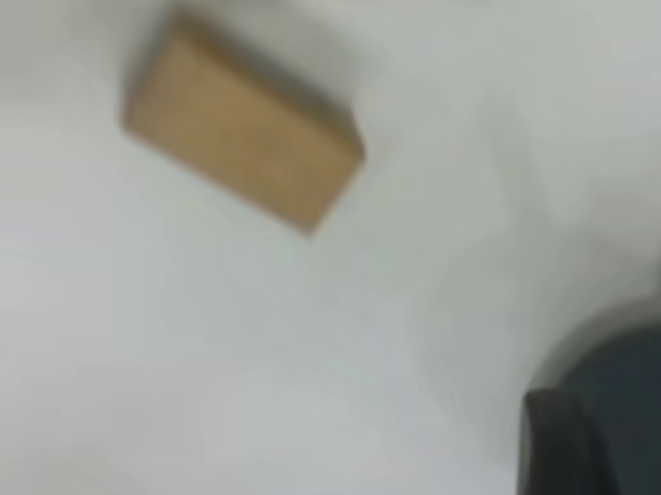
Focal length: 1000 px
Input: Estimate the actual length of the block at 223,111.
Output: around 62 mm
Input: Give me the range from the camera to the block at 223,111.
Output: around 255 mm
